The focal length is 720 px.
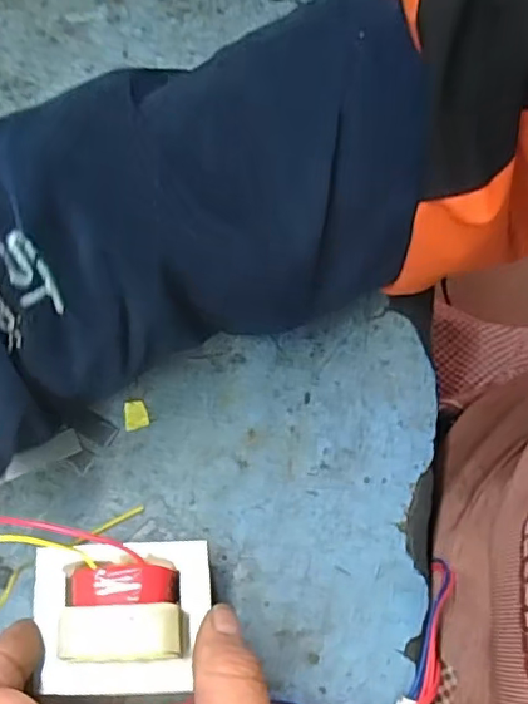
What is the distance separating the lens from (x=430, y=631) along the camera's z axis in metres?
0.293

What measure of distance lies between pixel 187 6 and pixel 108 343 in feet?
0.803

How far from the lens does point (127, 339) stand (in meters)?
0.257

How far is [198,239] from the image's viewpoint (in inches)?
10.05

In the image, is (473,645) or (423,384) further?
(423,384)

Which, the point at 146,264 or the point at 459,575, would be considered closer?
the point at 146,264

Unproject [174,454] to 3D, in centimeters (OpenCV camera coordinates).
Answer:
(-4.1, 4.8, 32.1)

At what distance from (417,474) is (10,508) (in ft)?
0.598

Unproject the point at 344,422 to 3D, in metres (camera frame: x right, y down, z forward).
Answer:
(0.036, 0.034, 0.330)

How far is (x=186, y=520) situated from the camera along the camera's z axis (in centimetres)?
30.9

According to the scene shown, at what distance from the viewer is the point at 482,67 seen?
267 millimetres

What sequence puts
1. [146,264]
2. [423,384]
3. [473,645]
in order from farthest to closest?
1. [423,384]
2. [473,645]
3. [146,264]

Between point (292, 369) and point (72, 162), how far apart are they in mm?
139

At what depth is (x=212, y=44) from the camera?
415 mm

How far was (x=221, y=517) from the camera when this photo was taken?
0.310 meters

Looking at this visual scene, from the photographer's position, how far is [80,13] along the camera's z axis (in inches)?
16.49

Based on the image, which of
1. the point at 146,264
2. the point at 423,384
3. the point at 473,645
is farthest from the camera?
the point at 423,384

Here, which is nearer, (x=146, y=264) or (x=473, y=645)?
(x=146, y=264)

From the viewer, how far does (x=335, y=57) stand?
0.933 ft

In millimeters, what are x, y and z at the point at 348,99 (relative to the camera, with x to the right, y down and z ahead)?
(29, -87, 280)

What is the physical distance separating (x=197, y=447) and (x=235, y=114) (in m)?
0.137

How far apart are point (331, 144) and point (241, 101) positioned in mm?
36

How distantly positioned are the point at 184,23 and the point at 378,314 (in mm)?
194
